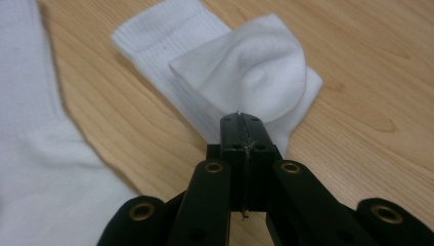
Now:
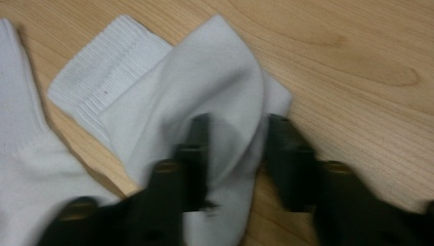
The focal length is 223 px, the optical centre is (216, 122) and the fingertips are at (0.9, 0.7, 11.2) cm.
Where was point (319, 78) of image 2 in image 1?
[324, 114]
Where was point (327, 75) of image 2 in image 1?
[330, 112]
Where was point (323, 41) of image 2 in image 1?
[329, 85]
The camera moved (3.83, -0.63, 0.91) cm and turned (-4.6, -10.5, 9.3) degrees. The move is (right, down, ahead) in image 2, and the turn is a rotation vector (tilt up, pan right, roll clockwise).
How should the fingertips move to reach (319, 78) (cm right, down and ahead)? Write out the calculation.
In image 1: (324, 114)
Lens distortion: small
Without the rotation = (324, 114) rotated by (4.6, 10.5, -9.3) degrees = (377, 71)
Disparity in x = 377 - 319 = 58 px
Pixels from centre = 377 - 216 = 161 px
Depth = (focal length · move right - pixels from centre · move ahead) / disparity = (223 · 3.83 - 161 · 0.91) / 58 = (854.09 - 146.51) / 58 = 707.58 / 58 = 12.2 cm
Right of the camera = (x - centre x) · depth / focal length = (319 - 216) · 12.2 / 223 = 5.6 cm
Down from the camera = (y - centre y) · depth / focal length = (78 - 122) · 12.2 / 223 = -2.4 cm
From the fingertips = (right, down, depth) - fingertips = (5.6, -2.4, 12.2) - (0.9, 0.7, 11.2) = (4.7, -3.1, 1.0) cm
Between the fingers? no
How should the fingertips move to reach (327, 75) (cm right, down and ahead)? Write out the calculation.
In image 1: (330, 112)
Lens distortion: small
Without the rotation = (330, 112) rotated by (4.6, 10.5, -9.3) degrees = (384, 67)
Disparity in x = 384 - 327 = 57 px
Pixels from centre = 384 - 216 = 168 px
Depth = (focal length · move right - pixels from centre · move ahead) / disparity = (223 · 3.83 - 168 · 0.91) / 57 = (854.09 - 152.88) / 57 = 701.21 / 57 = 12.3 cm
Right of the camera = (x - centre x) · depth / focal length = (327 - 216) · 12.3 / 223 = 6.1 cm
Down from the camera = (y - centre y) · depth / focal length = (75 - 122) · 12.3 / 223 = -2.6 cm
From the fingertips = (right, down, depth) - fingertips = (6.1, -2.6, 12.3) - (0.9, 0.7, 11.2) = (5.2, -3.3, 1.1) cm
Between the fingers? no
